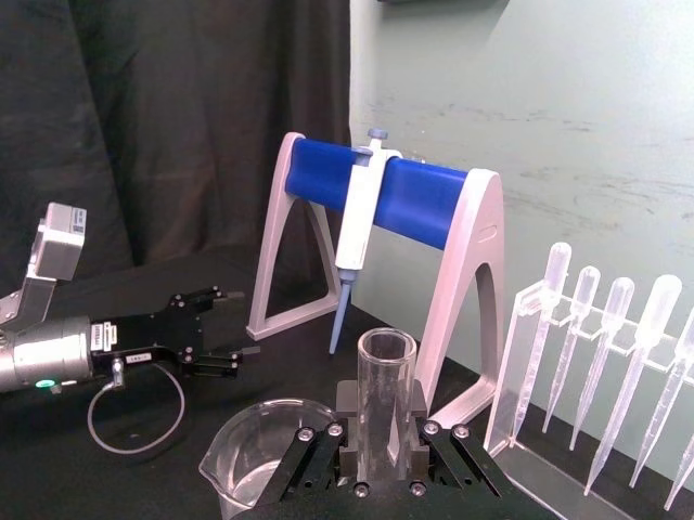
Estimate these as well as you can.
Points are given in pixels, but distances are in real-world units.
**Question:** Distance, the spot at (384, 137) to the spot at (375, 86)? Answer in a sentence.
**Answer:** Taking depth into account, the spot at (384, 137) and the spot at (375, 86) are 0.567 m apart.

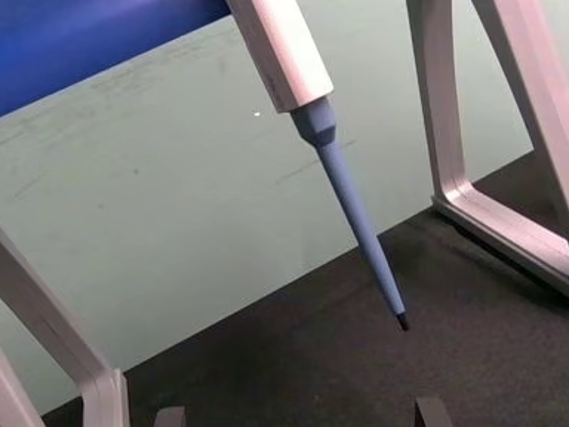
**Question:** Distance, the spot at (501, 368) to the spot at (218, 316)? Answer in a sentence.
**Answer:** Taking depth into account, the spot at (501, 368) and the spot at (218, 316) are 0.533 m apart.

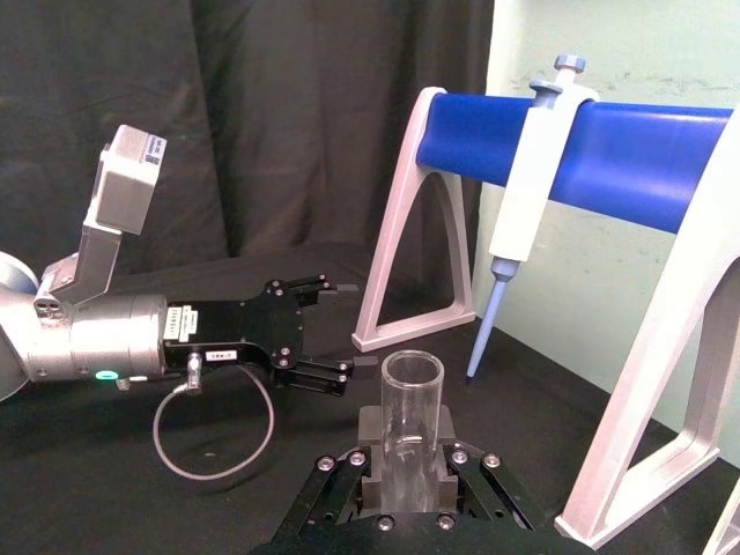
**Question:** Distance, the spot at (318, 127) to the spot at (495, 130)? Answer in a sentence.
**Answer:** Taking depth into account, the spot at (318, 127) and the spot at (495, 130) are 0.443 m apart.

